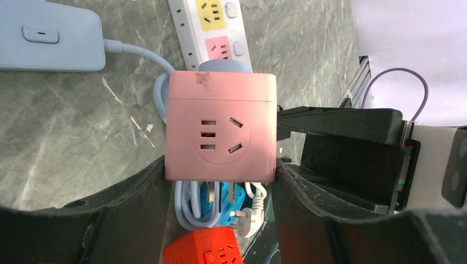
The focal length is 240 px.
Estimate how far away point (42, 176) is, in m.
0.183
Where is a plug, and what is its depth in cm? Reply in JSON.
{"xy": [250, 216], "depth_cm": 26.8}
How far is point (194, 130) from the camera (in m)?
0.121
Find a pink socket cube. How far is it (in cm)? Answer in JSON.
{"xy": [221, 129], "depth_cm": 12.1}
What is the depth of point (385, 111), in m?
0.150
